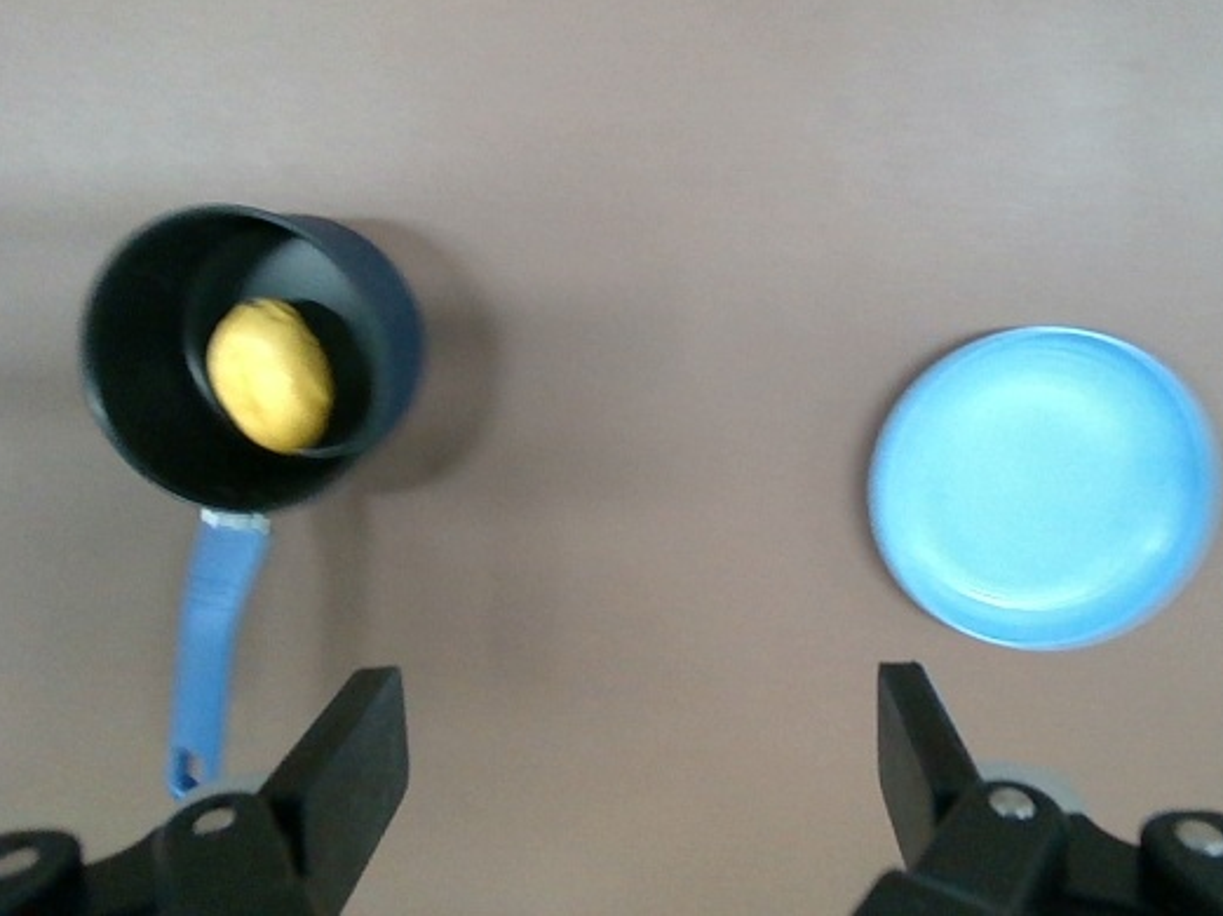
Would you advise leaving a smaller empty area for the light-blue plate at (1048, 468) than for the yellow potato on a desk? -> no
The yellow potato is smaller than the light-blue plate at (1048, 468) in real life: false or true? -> true
